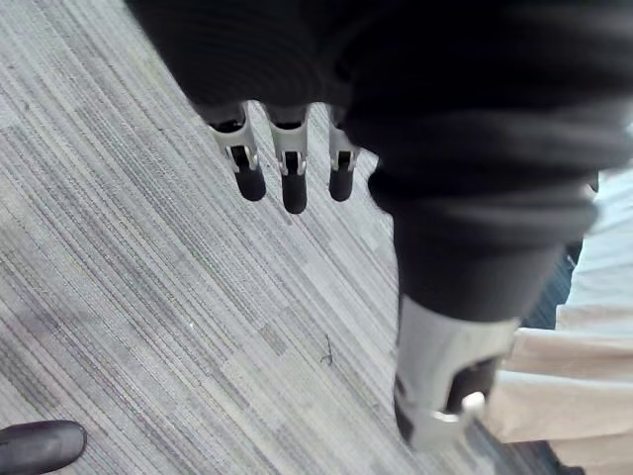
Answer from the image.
**Question:** Find the distance between the spot at 218,61 and the camera.
A) 15.7 centimeters
B) 3.3 centimeters
C) 34.4 centimeters
D) 7.2 centimeters
**Answer:** D

**Question:** Which is nearer to the camera, would you say: the spot at 178,186 or the spot at 312,271?
A) the spot at 312,271
B) the spot at 178,186
**Answer:** B

**Question:** Is the spot at 165,225 more remote from the camera than the spot at 335,252?
A) Yes
B) No
**Answer:** B

**Question:** Please estimate how far the spot at 178,186 lies from the spot at 165,225.
A) 4.3 centimeters
B) 15.8 centimeters
C) 8.3 centimeters
**Answer:** C

**Question:** What's the distance to the spot at 235,214 from the camera position?
A) 33.1 centimeters
B) 63.4 centimeters
C) 17.3 centimeters
D) 9.0 centimeters
**Answer:** B

**Question:** If I'm looking through this camera, how far away is the spot at 345,406?
A) 139.6 centimeters
B) 67.0 centimeters
C) 291.0 centimeters
D) 32.1 centimeters
**Answer:** B

**Question:** What's the distance between the spot at 345,406 and the spot at 235,214?
A) 48.7 centimeters
B) 86.7 centimeters
**Answer:** A

